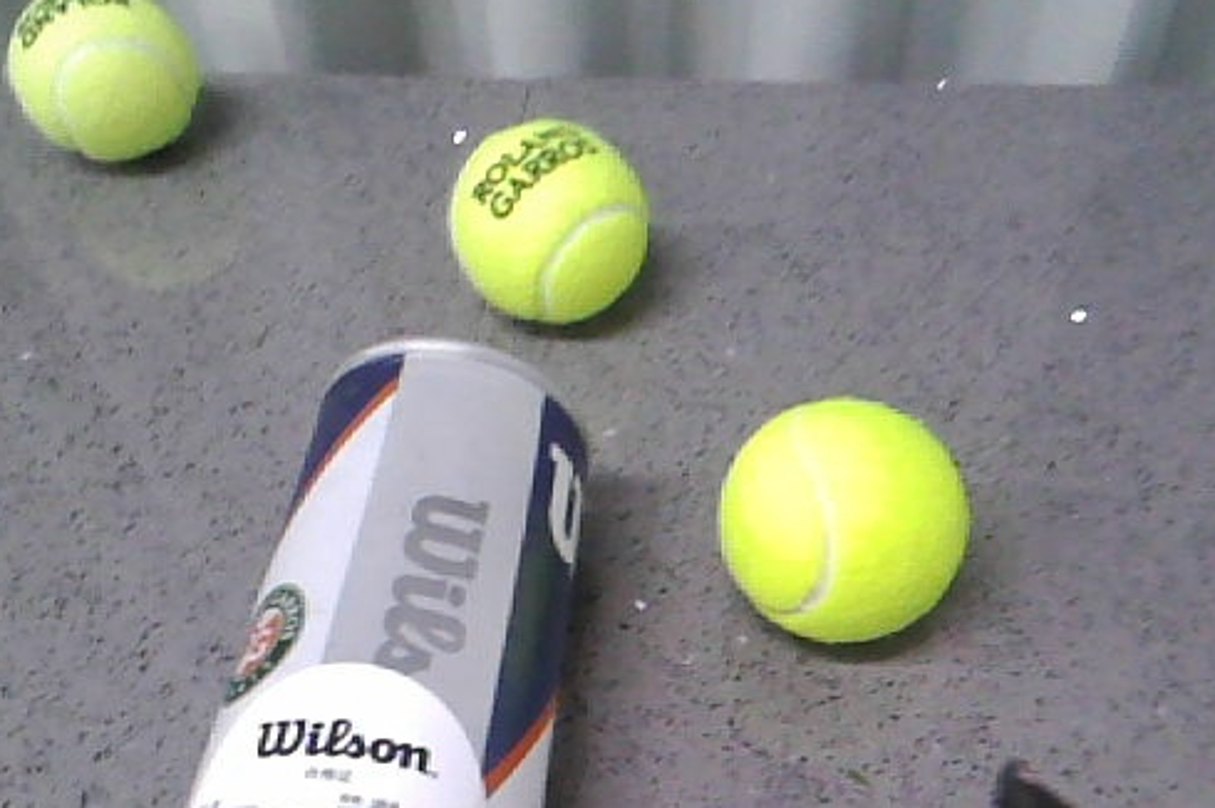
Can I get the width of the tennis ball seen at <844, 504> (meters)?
0.066m
